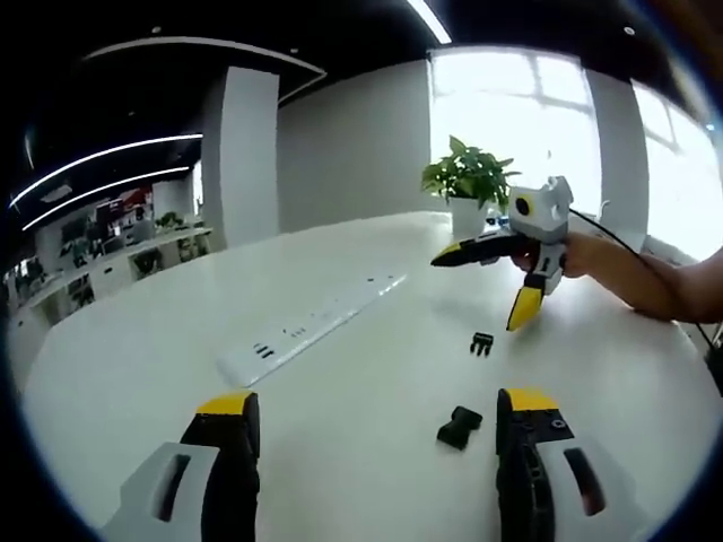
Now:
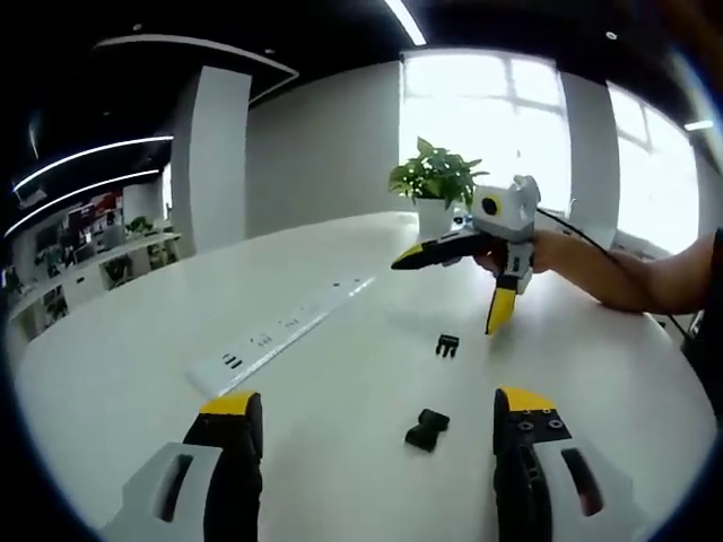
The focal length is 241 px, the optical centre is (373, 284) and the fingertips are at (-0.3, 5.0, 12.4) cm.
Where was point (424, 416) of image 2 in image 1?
[457, 413]
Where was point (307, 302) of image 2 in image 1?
[341, 295]
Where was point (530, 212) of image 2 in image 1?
[563, 213]
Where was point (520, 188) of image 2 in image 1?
[552, 188]
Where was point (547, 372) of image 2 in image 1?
[575, 374]
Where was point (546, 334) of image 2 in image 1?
[575, 337]
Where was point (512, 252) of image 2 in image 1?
[543, 252]
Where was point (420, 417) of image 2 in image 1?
[453, 414]
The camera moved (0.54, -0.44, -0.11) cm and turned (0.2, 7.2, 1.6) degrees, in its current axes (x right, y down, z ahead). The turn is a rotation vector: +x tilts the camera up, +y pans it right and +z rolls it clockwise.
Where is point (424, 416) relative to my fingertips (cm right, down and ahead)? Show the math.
In image 1: (457, 413)
Lens distortion: too large to triangulate
Depth ≈ 13.6 cm
Right of the camera ≈ 3.3 cm
Down from the camera ≈ 8.5 cm
From the fingertips = (right, down, depth) - fingertips = (3.3, 8.5, 13.6) - (-0.3, 5.0, 12.4) = (3.6, 3.5, 1.2) cm
Is that point where the fingertips would close? no
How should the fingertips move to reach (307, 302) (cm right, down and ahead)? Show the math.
In image 1: (341, 295)
Lens distortion: small
With the camera's turn undone = (341, 295) rotated by (-0.2, -7.2, -1.6) degrees = (310, 297)
Shift in y = 297 - 302 = -5 px, too small to triangulate
Depth ≈ 31.1 cm
Right of the camera ≈ -8.7 cm
Down from the camera ≈ 2.4 cm
From the fingertips = (right, down, depth) - fingertips = (-8.7, 2.4, 31.1) - (-0.3, 5.0, 12.4) = (-8.4, -2.6, 18.7) cm
Is that point where the fingertips would close? no
